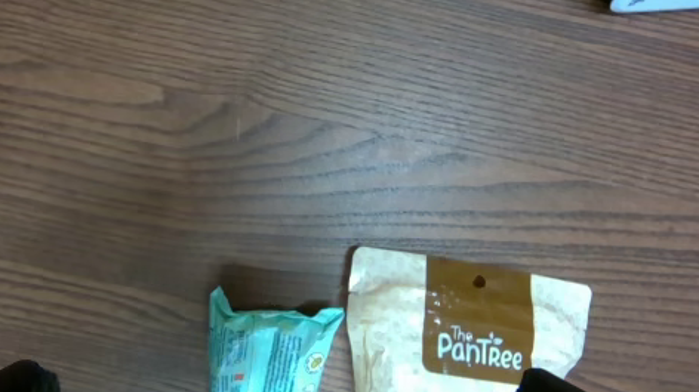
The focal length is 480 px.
If the image were rotated 180 degrees in its own plane, which side of the green packet at <268, 345> would the PanTree pouch at <455, 323> be on, left or right? left
Suppose a robot must pull the PanTree pouch at <455, 323>, not push it, so it ends up further off-centre in the image. Which side of the PanTree pouch at <455, 323> should the gripper hold, left or right? right
